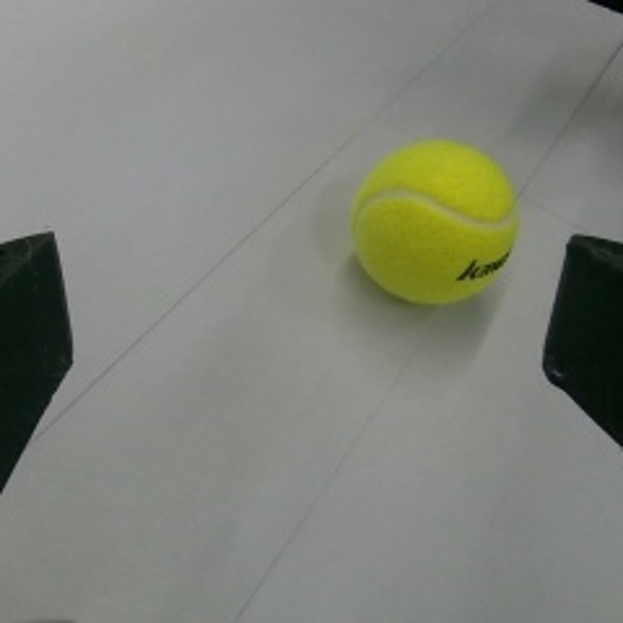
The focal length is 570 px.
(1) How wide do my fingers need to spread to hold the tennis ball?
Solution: 62 mm
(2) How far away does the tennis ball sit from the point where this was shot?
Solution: 205 mm
